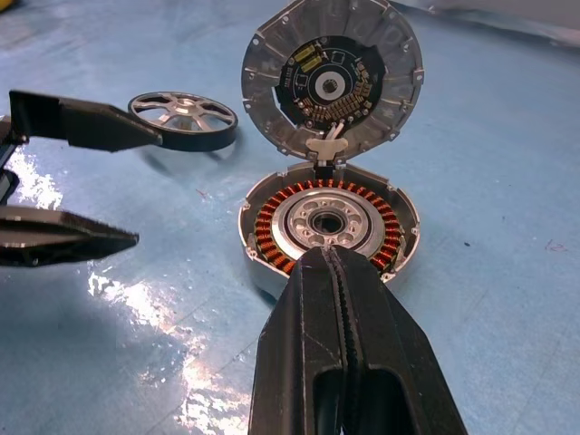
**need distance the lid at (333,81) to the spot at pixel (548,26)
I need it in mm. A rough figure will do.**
429

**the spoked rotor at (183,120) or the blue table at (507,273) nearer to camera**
blue table

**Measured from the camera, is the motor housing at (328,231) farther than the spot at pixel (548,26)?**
No.

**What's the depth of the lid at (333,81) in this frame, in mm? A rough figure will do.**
192

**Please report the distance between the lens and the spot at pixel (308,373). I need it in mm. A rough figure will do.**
58

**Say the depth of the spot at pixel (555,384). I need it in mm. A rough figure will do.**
161

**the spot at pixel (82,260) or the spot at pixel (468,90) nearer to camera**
spot at pixel (82,260)

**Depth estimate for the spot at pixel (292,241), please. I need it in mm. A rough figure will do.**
192

